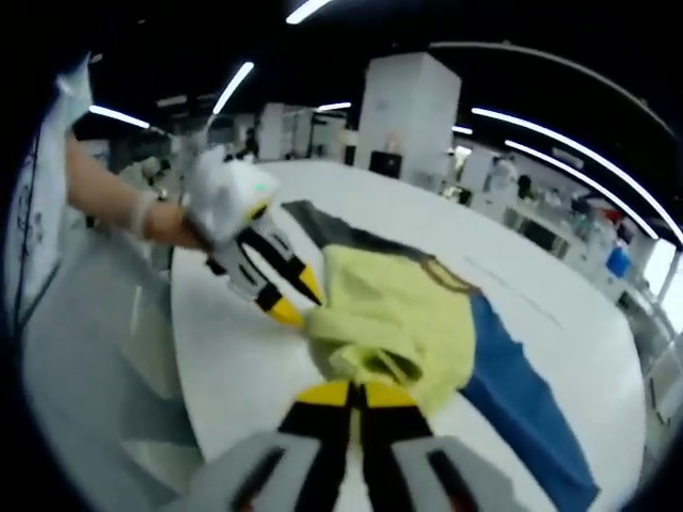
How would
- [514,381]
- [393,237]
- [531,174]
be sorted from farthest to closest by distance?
1. [531,174]
2. [393,237]
3. [514,381]

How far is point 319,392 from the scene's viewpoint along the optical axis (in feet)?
0.303

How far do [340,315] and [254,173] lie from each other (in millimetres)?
164

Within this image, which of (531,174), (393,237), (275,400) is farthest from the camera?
(531,174)

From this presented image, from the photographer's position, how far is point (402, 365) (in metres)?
0.206

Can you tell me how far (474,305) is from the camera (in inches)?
13.07

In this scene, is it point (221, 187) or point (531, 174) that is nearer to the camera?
point (221, 187)

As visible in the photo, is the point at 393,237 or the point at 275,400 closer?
the point at 275,400

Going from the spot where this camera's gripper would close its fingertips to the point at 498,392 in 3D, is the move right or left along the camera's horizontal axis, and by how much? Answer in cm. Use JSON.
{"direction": "right", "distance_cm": 16.4}

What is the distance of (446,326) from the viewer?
0.936ft

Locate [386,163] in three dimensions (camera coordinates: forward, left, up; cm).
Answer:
(245.5, -43.1, 134.8)

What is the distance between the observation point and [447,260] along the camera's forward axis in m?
0.464

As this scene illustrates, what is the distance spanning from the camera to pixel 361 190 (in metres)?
0.915

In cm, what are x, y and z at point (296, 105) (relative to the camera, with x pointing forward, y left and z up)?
(423.3, 136.3, 420.0)

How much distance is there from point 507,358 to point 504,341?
3.3 centimetres

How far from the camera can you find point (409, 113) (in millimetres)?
2203

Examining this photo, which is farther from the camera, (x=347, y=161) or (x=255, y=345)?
(x=347, y=161)

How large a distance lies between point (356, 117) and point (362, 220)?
3.150m

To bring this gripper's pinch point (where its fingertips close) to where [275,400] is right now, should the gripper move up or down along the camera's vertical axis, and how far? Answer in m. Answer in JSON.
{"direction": "down", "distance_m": 0.063}

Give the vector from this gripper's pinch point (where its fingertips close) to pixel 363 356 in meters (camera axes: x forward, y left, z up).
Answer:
(0.079, 0.000, -0.024)

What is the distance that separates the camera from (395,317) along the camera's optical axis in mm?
251

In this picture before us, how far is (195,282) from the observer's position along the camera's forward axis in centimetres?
29.4

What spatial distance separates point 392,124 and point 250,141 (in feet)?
12.559

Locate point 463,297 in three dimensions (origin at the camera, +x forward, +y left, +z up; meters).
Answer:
(0.348, -0.192, -0.038)

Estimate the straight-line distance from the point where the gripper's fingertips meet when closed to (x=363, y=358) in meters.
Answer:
0.082

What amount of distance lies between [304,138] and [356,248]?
5.782 metres

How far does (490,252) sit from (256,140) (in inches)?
226.02
